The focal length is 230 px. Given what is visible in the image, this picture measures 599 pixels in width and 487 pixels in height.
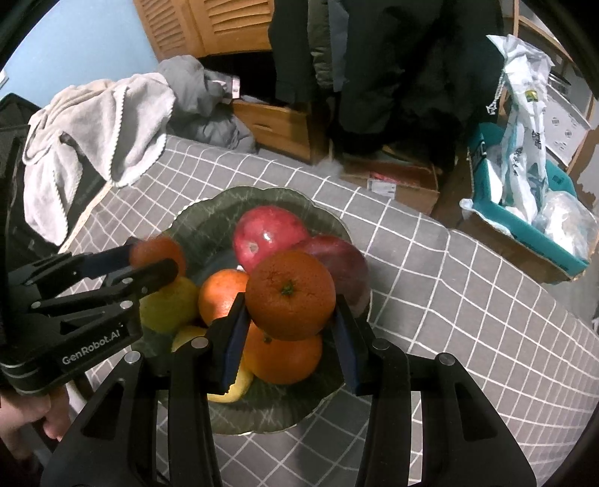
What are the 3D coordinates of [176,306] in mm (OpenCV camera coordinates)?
(-102, 58, 186)

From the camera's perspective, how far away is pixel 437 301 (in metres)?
0.18

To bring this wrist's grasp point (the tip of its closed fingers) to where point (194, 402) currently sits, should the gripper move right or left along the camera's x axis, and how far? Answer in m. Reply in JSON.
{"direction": "left", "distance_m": 0.026}

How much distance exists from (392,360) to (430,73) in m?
0.51

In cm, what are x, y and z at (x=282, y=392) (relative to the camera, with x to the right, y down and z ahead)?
(-0.7, 13.9, 18.1)

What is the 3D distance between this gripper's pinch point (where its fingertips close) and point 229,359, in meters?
0.06

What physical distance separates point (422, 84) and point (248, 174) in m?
0.40

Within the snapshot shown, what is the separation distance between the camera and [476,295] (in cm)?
18.0

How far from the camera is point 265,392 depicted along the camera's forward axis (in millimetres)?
185

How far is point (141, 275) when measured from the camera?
12.0cm

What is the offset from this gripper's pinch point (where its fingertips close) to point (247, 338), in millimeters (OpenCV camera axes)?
(-34, 38, 37)

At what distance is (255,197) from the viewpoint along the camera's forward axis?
24.1 centimetres

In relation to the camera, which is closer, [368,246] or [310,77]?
[368,246]

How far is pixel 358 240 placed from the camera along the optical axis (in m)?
0.23

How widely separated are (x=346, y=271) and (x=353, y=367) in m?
0.08

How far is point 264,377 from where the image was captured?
0.16 metres

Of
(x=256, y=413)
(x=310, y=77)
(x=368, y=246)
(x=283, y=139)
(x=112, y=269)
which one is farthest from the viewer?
(x=283, y=139)

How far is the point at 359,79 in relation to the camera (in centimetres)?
30.7

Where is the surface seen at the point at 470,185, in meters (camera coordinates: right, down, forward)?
(0.327, -0.102, 0.315)

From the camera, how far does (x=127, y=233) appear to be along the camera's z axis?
0.31m

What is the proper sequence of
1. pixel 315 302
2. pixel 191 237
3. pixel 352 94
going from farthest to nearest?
pixel 352 94 > pixel 191 237 > pixel 315 302

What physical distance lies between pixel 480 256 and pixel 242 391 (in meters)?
0.27

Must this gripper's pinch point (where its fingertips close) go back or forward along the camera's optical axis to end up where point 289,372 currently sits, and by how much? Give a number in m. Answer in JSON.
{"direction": "forward", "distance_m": 0.023}

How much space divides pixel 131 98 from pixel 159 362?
497 millimetres

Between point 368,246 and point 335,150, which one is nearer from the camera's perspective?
point 368,246

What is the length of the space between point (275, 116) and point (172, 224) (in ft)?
1.92

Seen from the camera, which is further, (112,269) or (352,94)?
(352,94)
